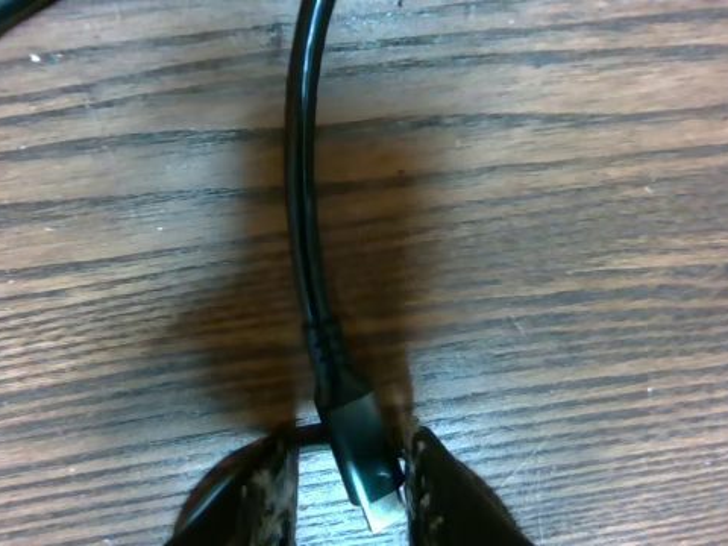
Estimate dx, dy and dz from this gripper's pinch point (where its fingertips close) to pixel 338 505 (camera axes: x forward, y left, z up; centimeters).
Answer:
(0.9, 0.3, -1.6)

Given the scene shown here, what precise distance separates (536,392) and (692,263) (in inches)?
1.55

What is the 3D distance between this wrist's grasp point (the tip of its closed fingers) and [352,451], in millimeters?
4

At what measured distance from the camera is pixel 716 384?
10.5 cm

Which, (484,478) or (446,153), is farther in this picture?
(484,478)

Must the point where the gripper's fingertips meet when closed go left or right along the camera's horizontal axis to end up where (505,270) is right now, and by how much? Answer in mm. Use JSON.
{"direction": "right", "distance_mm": 29}

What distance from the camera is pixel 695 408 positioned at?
0.106 metres

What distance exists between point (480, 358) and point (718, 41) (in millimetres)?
69

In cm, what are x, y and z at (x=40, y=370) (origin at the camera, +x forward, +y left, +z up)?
(9.0, 6.0, -1.8)

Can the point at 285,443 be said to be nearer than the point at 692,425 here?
Yes

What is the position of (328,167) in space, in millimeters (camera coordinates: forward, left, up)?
(84, 6, 18)

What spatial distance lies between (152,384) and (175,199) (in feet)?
0.117

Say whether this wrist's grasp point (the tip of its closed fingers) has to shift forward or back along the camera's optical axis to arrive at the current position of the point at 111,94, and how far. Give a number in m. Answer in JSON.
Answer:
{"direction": "back", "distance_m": 0.017}

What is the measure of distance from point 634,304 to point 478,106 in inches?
1.98

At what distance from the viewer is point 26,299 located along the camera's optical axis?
8.6 centimetres

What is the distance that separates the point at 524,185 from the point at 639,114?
23 mm

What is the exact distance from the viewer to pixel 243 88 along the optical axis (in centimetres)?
7.9

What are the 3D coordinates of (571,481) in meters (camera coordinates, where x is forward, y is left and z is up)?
(0.108, -0.046, -0.046)

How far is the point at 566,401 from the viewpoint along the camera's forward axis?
0.102 meters

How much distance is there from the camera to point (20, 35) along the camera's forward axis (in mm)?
74

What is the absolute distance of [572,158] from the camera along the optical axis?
3.45 inches

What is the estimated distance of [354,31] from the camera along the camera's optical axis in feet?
0.257

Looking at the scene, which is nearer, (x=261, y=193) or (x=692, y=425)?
(x=261, y=193)

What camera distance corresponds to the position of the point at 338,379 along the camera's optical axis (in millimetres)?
90

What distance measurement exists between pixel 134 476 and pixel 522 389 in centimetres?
8.0
